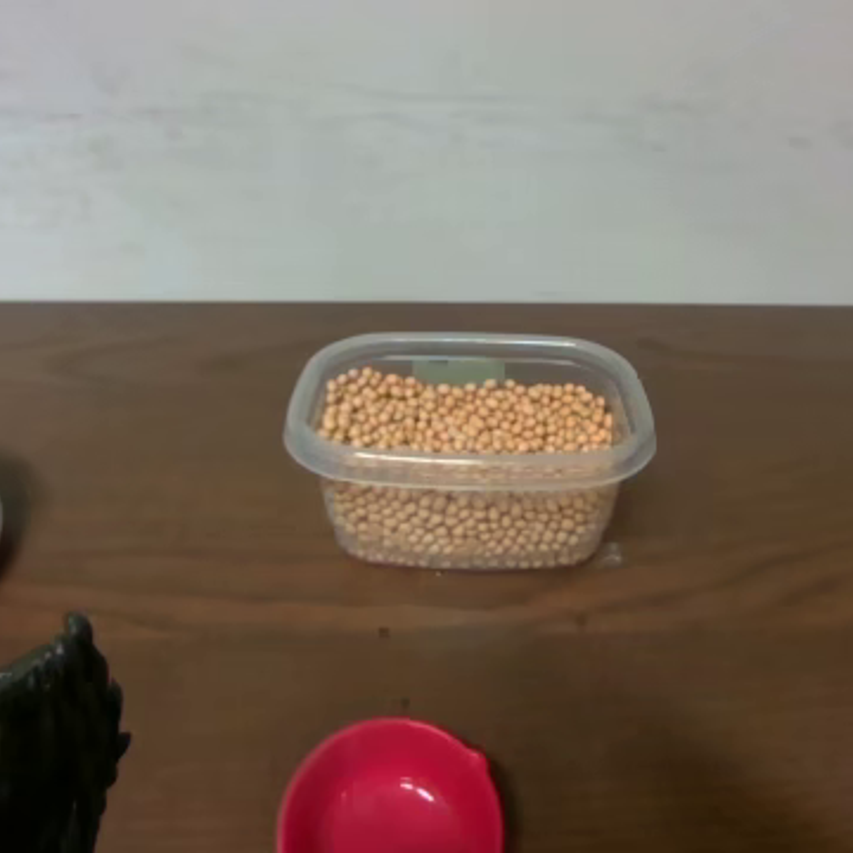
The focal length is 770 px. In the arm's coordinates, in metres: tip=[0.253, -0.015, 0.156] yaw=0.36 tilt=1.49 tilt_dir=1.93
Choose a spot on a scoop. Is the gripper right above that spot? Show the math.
Scoop: pixel (394, 790)
Where the gripper would land: below the image
Gap right in the image ≈ -0.025 m
Gap up in the image ≈ 0.089 m
Image right, in the arm's axes = (cos(yaw), sin(yaw)) = (cos(0.36), sin(0.36)) = (0.936, 0.352)
Image up, in the arm's axes = (-sin(yaw), cos(yaw)) = (-0.352, 0.936)
Move = gap right × image right + gap up × image up = -0.025 × (0.936, 0.352) + 0.089 × (-0.352, 0.936) = (-0.055, 0.075) m
Target = tip + move = (0.253, -0.015) + (-0.055, 0.075) = (0.198, 0.060) m
Distance to move = √((-0.055)² + 0.075²) = 0.093 m
Lined up (within 0.02 m)? 0.093 ≥ 0.02, so no
